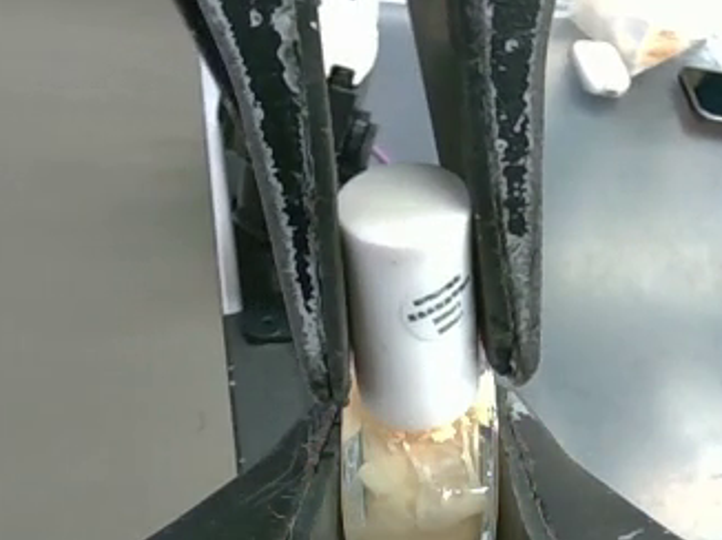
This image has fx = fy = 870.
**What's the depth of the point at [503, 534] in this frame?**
11.0 cm.

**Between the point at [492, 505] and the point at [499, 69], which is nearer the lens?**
The point at [499, 69].

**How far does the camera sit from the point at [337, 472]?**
11.0 cm.

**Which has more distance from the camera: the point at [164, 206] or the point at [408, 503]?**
The point at [164, 206].

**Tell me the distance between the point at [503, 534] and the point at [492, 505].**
0.4 cm.

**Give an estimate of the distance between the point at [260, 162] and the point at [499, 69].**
2.6 cm.

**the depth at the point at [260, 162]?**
9.1 cm.

